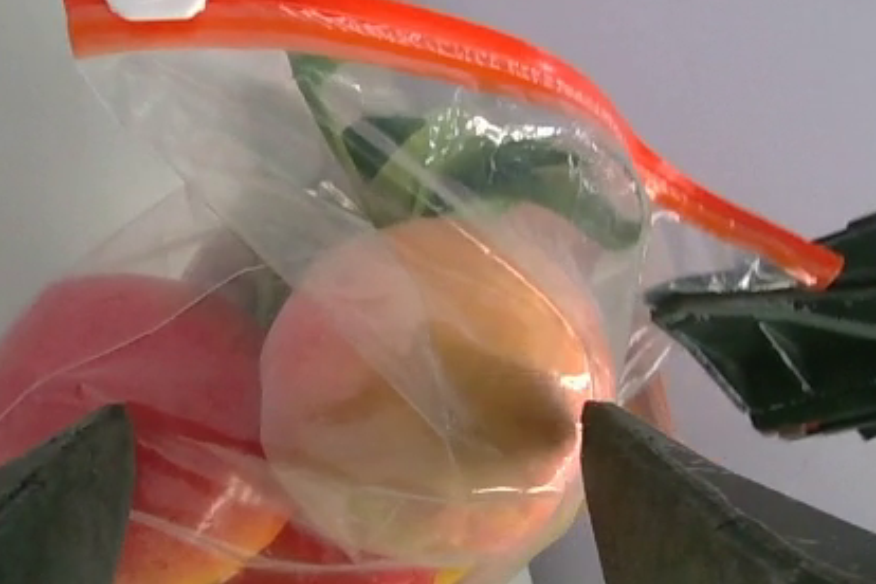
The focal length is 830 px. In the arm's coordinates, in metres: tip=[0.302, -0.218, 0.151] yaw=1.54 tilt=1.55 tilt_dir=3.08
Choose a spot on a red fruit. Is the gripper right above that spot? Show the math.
Red fruit: pixel (157, 348)
Spot straight below the gripper: (355, 425)
Offset right in the image ≈ -0.019 m
Offset up in the image ≈ 0.015 m
Image right, in the arm's axes = (cos(yaw), sin(yaw)) = (cos(1.54), sin(1.54)) = (0.031, 1.000)
Image up, in the arm's axes = (-sin(yaw), cos(yaw)) = (-1.000, 0.031)
Move = offset right · image right + offset up · image up = -0.019 · (0.031, 1.000) + 0.015 · (-1.000, 0.031) = (-0.016, -0.019) m
Target = tip + move = (0.302, -0.218) + (-0.016, -0.019) = (0.286, -0.237) m
Length of the move = √((-0.016)² + (-0.019)²) = 0.025 m
Lined up (within 0.02 m)? 0.025 ≥ 0.02, so no
